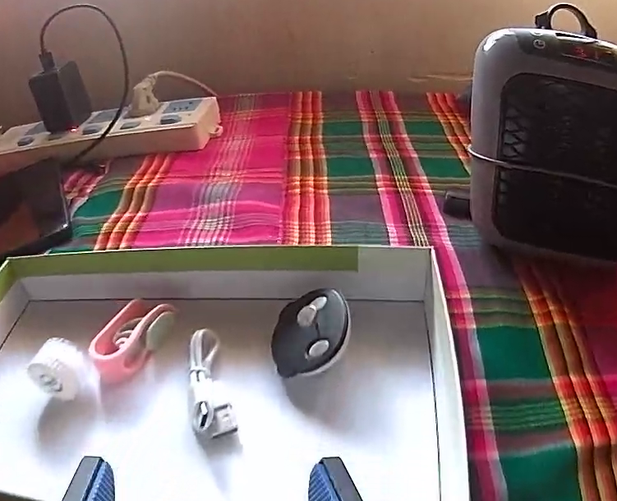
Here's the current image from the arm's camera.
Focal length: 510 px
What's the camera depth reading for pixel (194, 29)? 536 mm
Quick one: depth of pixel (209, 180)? 387 mm
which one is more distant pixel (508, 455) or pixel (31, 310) Pixel (31, 310)
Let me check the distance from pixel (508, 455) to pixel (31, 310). 271 mm
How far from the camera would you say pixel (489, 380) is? 221 mm
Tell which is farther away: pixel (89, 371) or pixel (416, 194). Pixel (416, 194)
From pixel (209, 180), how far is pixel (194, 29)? 256 mm
